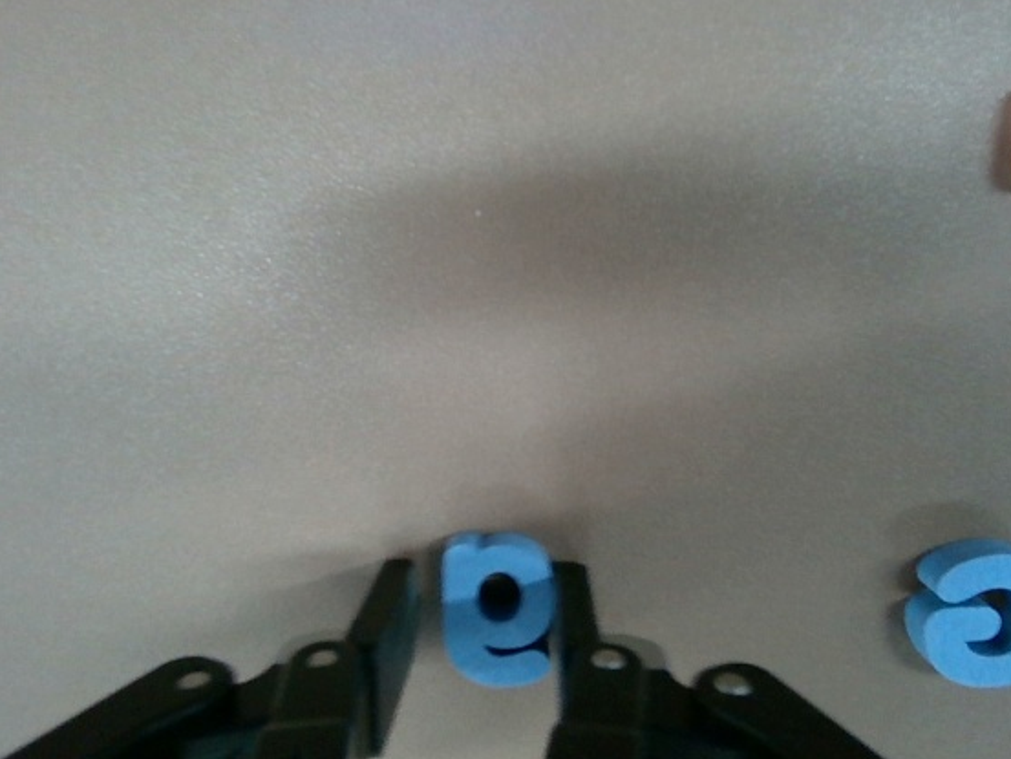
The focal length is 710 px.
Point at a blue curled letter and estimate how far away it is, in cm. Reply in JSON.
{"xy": [982, 642], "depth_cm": 15.6}
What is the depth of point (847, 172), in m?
0.143
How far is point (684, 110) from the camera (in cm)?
14.0
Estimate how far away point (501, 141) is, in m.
0.141
